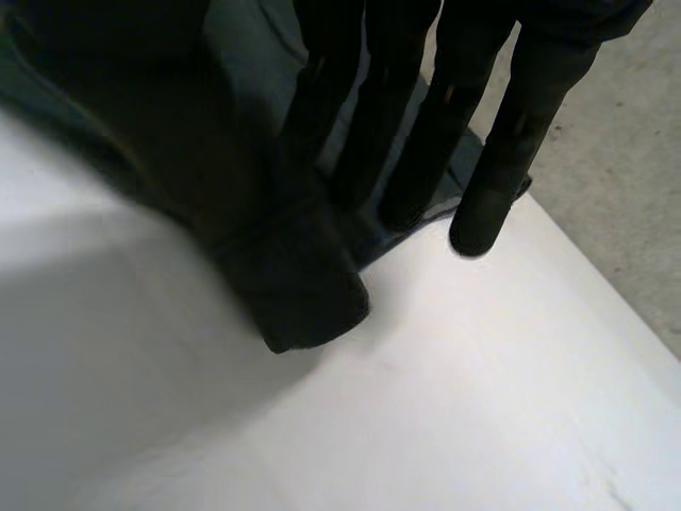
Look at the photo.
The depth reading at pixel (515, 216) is 462 millimeters.
